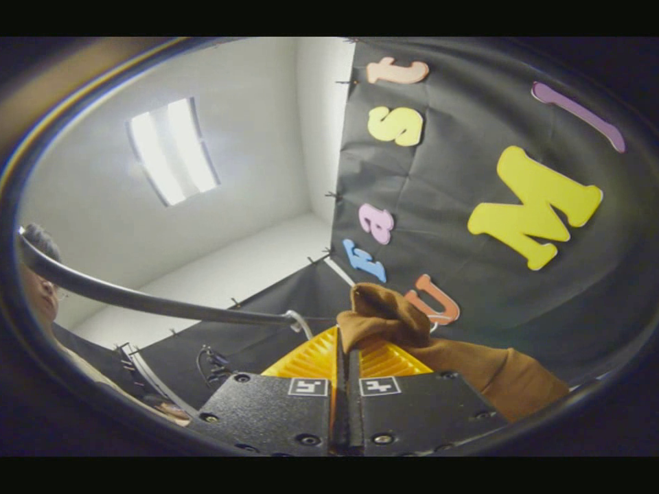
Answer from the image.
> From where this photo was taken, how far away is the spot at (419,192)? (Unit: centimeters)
60.1 centimeters
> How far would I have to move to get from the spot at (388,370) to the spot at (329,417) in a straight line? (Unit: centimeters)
4.6 centimeters
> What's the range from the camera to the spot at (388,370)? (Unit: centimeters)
7.9 centimeters
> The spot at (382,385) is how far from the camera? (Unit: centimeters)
6.0 centimeters
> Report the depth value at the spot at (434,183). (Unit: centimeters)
53.2 centimeters
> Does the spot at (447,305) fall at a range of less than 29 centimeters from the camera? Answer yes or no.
no
